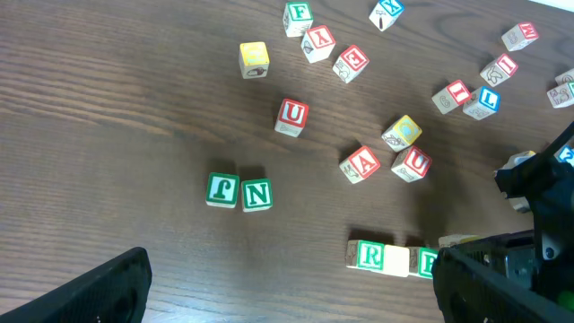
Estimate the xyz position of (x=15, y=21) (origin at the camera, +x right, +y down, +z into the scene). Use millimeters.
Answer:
(-308, -159, 327)

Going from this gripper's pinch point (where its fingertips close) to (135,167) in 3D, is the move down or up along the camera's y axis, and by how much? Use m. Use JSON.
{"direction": "up", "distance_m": 0.028}

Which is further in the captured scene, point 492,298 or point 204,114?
point 204,114

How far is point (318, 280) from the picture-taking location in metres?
0.318

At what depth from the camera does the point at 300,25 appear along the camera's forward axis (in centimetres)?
37.5

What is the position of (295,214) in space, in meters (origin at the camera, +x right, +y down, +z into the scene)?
(0.008, 0.060, 0.332)

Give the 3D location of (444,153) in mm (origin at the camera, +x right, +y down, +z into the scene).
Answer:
(212, -11, 396)

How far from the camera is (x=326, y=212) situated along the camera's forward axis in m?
0.340

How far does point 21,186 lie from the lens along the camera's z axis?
284mm

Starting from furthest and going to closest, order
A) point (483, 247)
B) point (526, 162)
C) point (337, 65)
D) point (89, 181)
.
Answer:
point (337, 65)
point (89, 181)
point (483, 247)
point (526, 162)

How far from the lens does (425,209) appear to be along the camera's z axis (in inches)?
14.47

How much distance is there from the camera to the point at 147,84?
0.337 meters

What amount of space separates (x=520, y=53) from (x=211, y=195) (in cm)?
54.6

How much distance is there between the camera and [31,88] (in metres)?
0.310

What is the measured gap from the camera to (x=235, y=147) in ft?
1.111

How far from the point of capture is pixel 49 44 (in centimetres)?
32.7

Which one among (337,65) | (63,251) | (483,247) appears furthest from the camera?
(337,65)

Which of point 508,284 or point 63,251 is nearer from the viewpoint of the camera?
point 508,284

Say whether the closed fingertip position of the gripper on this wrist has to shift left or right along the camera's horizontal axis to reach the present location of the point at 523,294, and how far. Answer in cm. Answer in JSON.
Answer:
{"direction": "right", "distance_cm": 5.3}

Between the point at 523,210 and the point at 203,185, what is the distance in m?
0.296

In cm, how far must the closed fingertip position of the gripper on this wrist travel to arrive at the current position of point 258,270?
23.0

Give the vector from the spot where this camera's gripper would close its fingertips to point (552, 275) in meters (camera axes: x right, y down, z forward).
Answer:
(0.188, 0.047, 0.109)

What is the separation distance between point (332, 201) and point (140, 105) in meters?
0.247

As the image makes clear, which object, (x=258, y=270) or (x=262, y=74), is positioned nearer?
(x=258, y=270)

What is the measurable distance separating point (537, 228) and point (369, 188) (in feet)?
0.554

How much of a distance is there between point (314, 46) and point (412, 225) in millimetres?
254

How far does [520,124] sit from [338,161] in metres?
0.307
